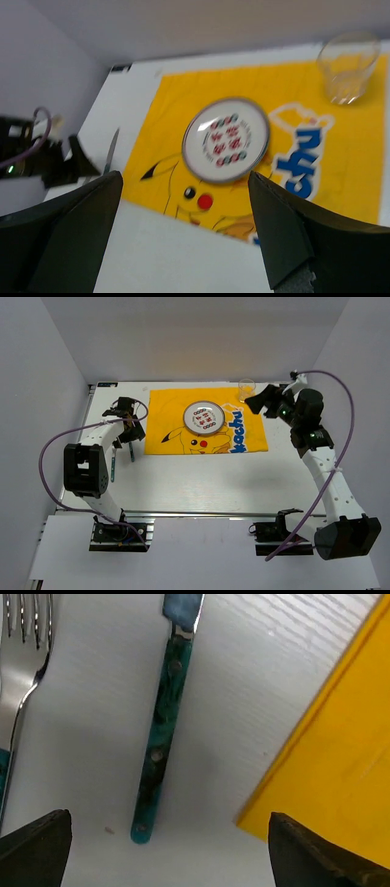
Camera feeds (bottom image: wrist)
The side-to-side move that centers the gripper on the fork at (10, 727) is 0.085 metres left.
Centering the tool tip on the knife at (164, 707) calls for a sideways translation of 0.003 metres left.
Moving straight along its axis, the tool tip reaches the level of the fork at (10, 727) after 0.065 metres.
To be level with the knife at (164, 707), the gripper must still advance 0.062 metres.
